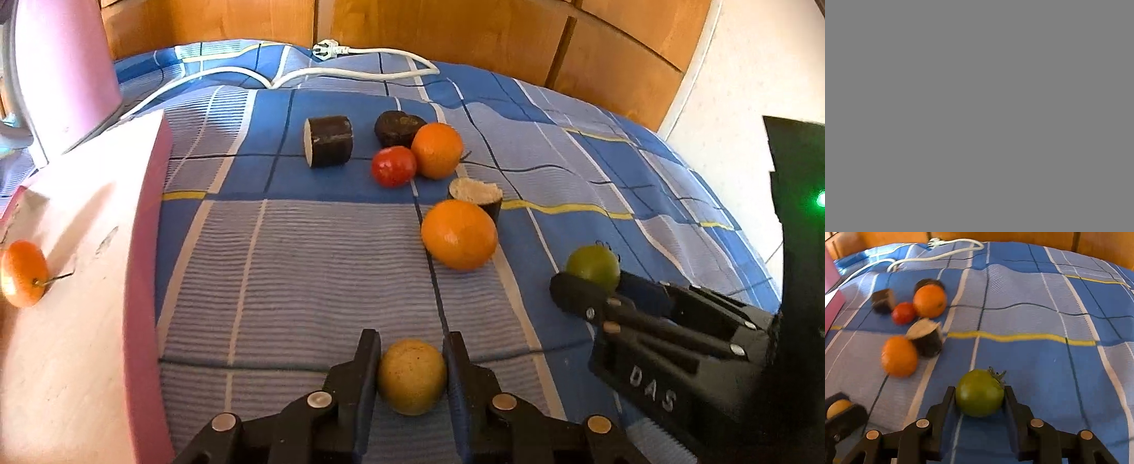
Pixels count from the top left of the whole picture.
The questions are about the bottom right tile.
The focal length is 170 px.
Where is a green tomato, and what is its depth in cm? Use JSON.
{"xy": [978, 399], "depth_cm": 9.6}
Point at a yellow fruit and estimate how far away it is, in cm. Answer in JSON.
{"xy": [838, 407], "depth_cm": 9.3}
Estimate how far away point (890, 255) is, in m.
0.369
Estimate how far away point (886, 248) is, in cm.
37.0
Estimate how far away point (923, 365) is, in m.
0.146
